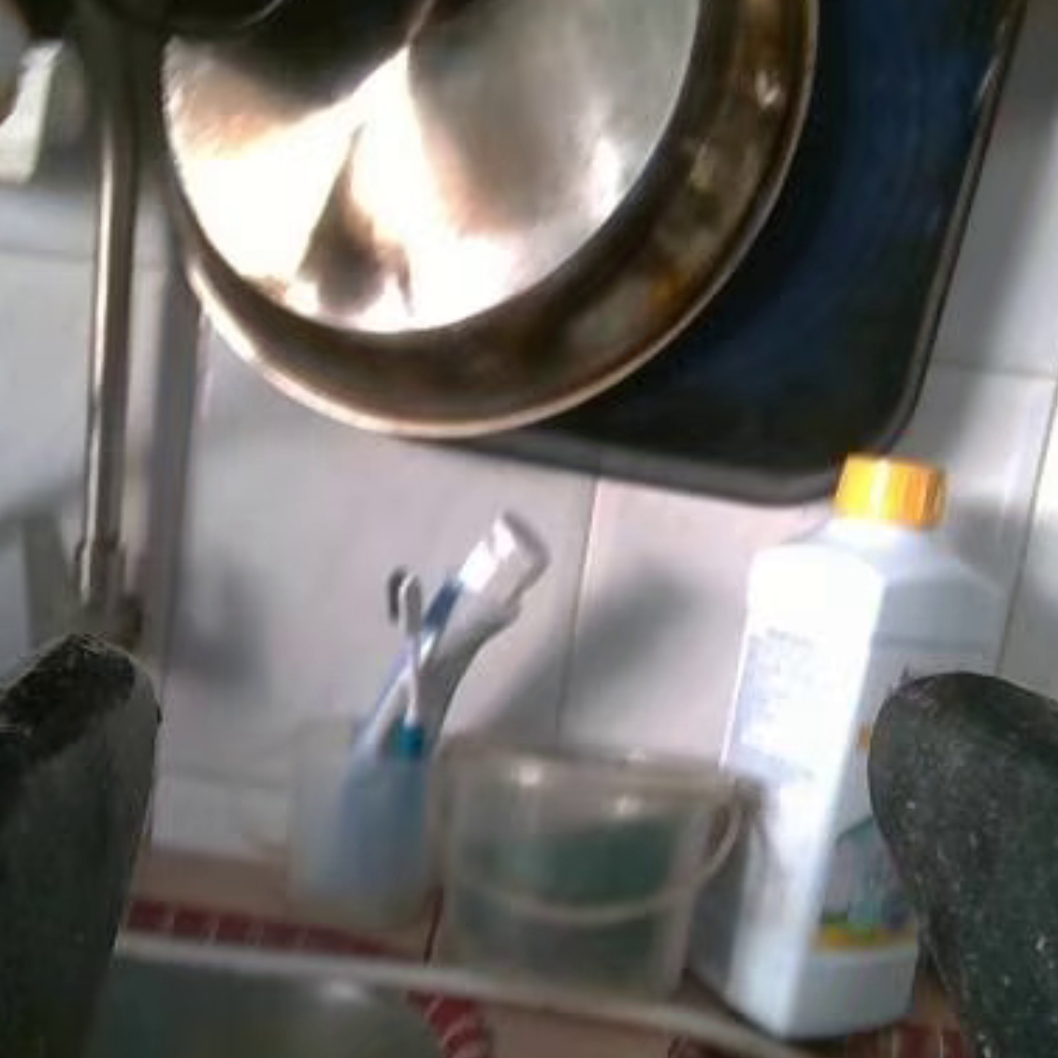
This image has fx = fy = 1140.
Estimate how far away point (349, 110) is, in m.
0.422
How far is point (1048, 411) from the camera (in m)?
0.485
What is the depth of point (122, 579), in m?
0.511
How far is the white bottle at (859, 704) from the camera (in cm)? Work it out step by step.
Physical span ≈ 22.2 cm
Edge pixels: (807, 1036), (898, 462)
Apparent span = √((898 - 807)² + (1036 - 462)²) = 581 px
Distance from the camera = focal length · physical span / apparent span = 1140 · 22.2 / 581 = 43.6 cm
